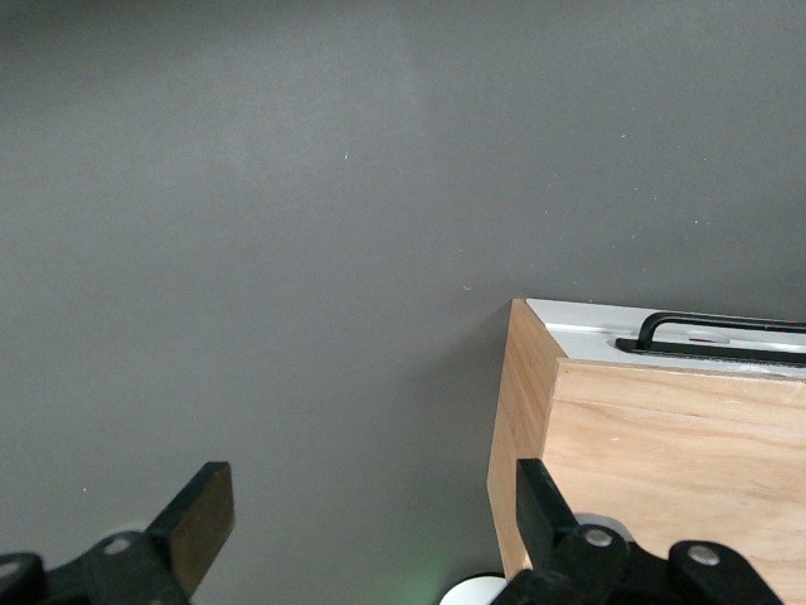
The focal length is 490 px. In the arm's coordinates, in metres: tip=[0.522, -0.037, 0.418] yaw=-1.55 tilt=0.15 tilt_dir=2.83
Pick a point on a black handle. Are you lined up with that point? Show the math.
Black handle: pixel (645, 345)
Spot straight below the gripper: (415, 278)
Offset right in the picture ≈ 0.202 m
Offset up in the picture ≈ -0.032 m
Picture right, in the arm's axes = (cos(yaw), sin(yaw)) = (cos(-1.55), sin(-1.55)) = (0.021, -1.000)
Picture up, in the arm's axes = (-sin(yaw), cos(yaw)) = (1.000, 0.021)
Move = offset right × picture right + offset up × picture up = 0.202 × (0.021, -1.000) + (-0.032) × (1.000, 0.021) = (-0.028, -0.203) m
New position = tip + move = (0.522, -0.037) + (-0.028, -0.203) = (0.494, -0.240) m
Distance to move = √((-0.028)² + (-0.203)²) = 0.205 m
Lined up (within 0.02 m)? 0.205 ≥ 0.02, so no
